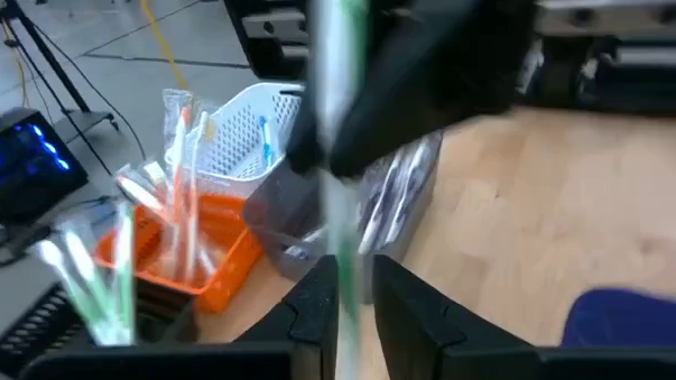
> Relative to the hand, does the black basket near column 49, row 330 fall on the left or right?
left
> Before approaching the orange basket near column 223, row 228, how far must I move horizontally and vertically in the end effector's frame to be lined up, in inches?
left by 5 in, down by 4 in
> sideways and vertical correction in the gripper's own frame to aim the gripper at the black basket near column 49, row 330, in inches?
left by 10 in, down by 7 in
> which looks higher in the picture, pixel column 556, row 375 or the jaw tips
the jaw tips
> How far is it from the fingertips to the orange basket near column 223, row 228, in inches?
approximately 13 in
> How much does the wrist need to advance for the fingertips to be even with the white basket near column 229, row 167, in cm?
approximately 39 cm
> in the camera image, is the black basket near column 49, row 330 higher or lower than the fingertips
lower
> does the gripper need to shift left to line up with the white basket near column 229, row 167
yes
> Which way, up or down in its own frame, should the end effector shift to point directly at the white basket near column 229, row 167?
down
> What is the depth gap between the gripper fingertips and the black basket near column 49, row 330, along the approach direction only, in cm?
approximately 18 cm
